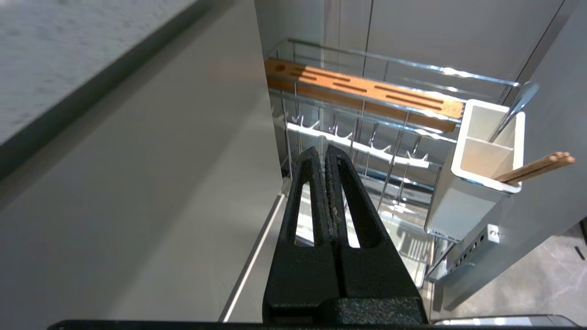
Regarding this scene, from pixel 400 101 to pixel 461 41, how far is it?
0.791ft

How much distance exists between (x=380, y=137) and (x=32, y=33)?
488mm

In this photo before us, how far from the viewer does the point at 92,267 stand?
19.5 cm

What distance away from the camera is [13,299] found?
154 mm

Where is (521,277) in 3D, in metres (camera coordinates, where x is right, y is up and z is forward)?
(0.628, -0.301, 0.796)

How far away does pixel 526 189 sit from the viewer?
17.71 inches

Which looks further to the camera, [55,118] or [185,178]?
[185,178]

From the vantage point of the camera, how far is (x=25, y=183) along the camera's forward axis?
0.146 metres

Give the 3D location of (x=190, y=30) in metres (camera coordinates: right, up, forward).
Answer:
(-0.080, 0.108, 0.231)

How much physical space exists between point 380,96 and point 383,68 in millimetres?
228

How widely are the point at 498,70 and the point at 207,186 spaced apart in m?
0.626

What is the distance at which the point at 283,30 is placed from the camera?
597 mm

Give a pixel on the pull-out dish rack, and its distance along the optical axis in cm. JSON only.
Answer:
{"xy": [367, 138], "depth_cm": 54.5}

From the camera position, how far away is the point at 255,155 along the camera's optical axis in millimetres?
404

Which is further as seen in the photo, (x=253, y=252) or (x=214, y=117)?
(x=253, y=252)

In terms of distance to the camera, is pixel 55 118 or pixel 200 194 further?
pixel 200 194

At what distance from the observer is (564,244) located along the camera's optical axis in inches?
33.54

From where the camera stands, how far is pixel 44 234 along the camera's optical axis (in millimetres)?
160

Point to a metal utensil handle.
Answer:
(515, 107)
